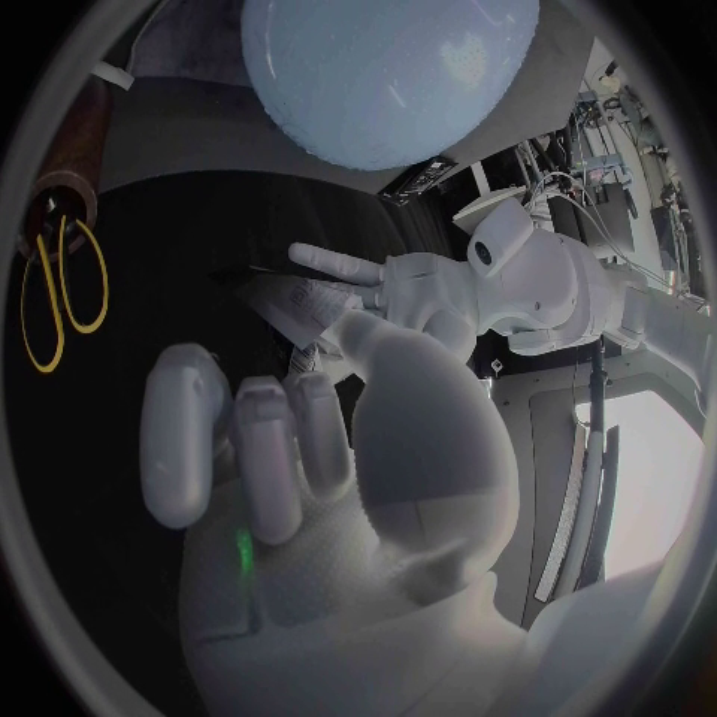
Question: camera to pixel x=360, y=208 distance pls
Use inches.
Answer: Somewhere near 39.3 inches.

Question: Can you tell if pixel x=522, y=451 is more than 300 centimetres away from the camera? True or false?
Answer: false

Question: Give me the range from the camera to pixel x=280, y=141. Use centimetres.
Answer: 21.9 centimetres.

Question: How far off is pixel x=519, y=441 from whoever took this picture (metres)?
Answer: Roughly 1.597 metres from the viewpoint.

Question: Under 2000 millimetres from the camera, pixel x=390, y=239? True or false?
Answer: true

